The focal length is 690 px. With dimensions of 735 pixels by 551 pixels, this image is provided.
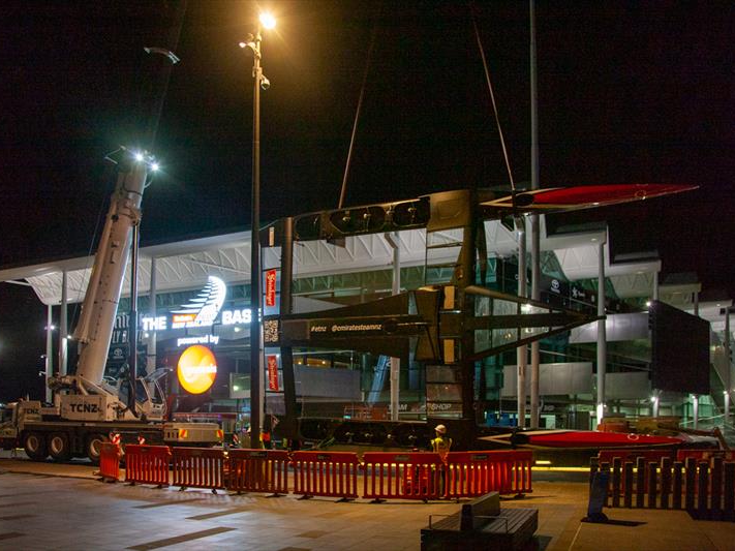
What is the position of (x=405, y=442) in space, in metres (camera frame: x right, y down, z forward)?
(0.90, 3.93, 16.31)

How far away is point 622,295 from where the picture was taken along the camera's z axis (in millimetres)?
53309

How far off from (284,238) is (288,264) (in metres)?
0.68

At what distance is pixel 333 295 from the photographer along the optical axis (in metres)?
47.3

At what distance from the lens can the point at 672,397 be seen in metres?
47.3

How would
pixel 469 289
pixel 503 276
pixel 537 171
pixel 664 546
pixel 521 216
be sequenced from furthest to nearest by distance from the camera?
pixel 503 276, pixel 537 171, pixel 521 216, pixel 469 289, pixel 664 546

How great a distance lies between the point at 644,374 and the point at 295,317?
32077 millimetres

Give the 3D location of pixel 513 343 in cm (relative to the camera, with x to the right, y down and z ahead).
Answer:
(328, 154, 1570)

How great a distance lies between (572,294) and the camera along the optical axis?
149ft

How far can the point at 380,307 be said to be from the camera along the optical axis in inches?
629

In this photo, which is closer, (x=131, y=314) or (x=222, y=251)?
(x=131, y=314)

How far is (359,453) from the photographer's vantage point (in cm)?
1703

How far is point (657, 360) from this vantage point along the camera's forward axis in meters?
40.6

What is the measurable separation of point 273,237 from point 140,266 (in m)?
36.5

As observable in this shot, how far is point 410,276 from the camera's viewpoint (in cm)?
4524

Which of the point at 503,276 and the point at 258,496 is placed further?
the point at 503,276

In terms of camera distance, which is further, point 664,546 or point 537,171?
point 537,171

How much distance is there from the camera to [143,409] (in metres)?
25.6

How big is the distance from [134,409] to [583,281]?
3467cm

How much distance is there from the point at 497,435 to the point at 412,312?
3631 mm

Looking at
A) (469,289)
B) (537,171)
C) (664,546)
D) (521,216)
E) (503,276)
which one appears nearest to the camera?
(664,546)

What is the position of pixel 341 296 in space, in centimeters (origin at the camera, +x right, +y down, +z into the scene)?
(-177, 141, 4731)

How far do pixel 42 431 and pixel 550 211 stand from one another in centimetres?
2007
